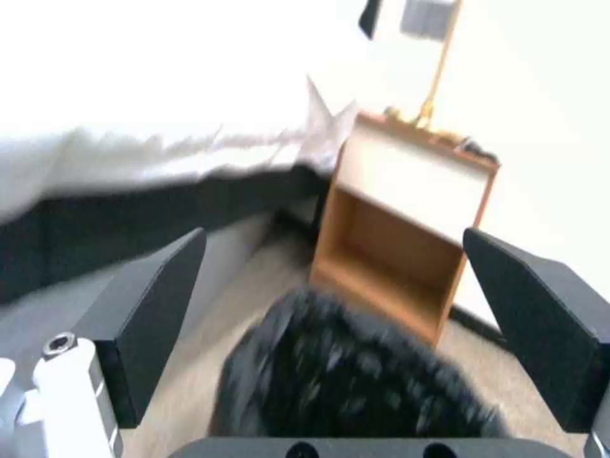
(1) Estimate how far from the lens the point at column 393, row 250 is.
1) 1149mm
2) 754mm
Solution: 1
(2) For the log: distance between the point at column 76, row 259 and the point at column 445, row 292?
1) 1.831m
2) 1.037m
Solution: 2
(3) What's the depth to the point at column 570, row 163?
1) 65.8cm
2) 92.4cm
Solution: 2
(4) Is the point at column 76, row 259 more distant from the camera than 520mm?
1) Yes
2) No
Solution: 2
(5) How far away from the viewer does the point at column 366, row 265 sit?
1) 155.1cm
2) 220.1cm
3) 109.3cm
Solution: 3
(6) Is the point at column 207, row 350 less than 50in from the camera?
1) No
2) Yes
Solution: 2
